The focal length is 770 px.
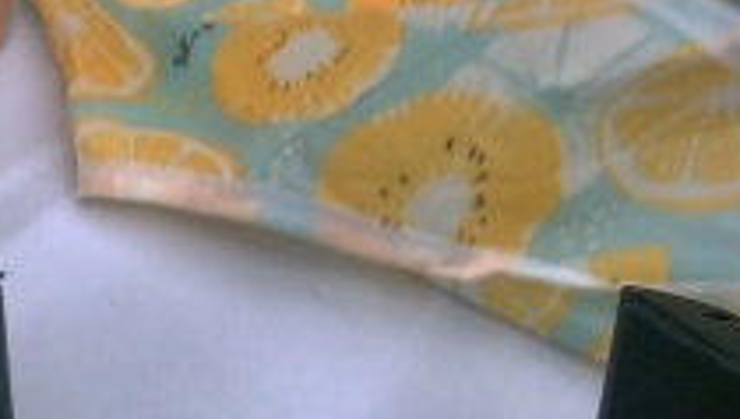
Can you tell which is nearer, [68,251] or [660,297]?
[660,297]

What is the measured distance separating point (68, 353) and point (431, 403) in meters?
0.074

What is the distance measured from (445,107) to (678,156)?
0.184 feet

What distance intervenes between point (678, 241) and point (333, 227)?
0.080m

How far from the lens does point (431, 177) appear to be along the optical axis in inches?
7.32

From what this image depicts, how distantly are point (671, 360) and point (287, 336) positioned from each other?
0.284 feet

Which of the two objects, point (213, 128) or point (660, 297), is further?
point (213, 128)

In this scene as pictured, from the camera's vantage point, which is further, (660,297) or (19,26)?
(19,26)

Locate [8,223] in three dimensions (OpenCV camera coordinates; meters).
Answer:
(-0.079, 0.003, 0.158)

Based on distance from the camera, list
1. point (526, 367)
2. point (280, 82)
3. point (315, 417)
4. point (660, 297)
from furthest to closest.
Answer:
point (280, 82) > point (526, 367) > point (315, 417) > point (660, 297)

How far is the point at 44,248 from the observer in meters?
0.157

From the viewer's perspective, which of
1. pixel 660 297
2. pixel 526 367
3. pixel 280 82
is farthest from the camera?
pixel 280 82

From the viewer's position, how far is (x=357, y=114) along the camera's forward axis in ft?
0.620

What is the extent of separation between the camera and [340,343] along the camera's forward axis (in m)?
0.161

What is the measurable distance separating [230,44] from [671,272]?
0.392 ft

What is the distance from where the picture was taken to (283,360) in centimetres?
15.5

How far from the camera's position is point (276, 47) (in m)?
0.197

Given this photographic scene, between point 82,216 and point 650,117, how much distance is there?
5.32 inches

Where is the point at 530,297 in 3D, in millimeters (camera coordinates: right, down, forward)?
(34, 20, 176)

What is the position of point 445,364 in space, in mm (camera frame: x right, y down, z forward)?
(15, 33, 165)

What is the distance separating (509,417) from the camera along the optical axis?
0.160 m

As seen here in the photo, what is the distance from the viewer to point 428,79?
0.193m

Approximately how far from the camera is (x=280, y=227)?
0.175m
